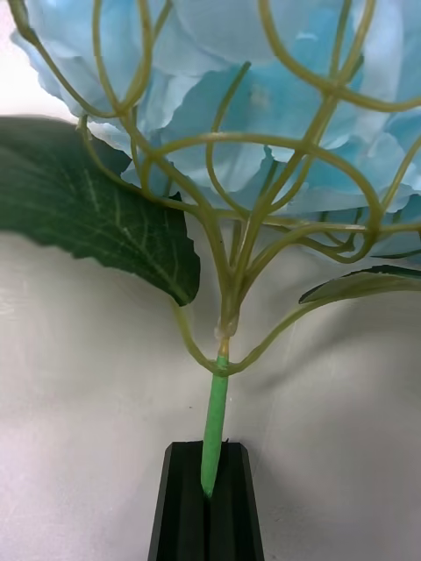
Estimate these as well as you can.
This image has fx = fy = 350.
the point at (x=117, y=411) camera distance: 0.11 metres
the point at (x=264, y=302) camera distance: 0.11 metres
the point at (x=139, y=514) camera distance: 0.10 metres
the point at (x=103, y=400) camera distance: 0.11 metres
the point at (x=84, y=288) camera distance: 0.11 metres
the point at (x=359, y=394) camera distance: 0.11 metres
